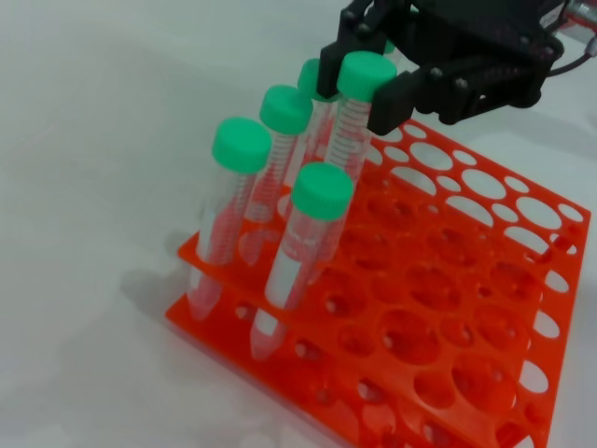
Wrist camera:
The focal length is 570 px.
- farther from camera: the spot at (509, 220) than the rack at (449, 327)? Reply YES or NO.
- YES
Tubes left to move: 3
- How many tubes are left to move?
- 3 tubes
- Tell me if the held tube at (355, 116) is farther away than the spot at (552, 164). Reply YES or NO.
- NO
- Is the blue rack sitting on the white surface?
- The rack on the white surface is red, not blue.
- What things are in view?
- Green-capped tubes, red rack, black gripper, white surface
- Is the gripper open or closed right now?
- It's closed around the cap of one of the tubes.
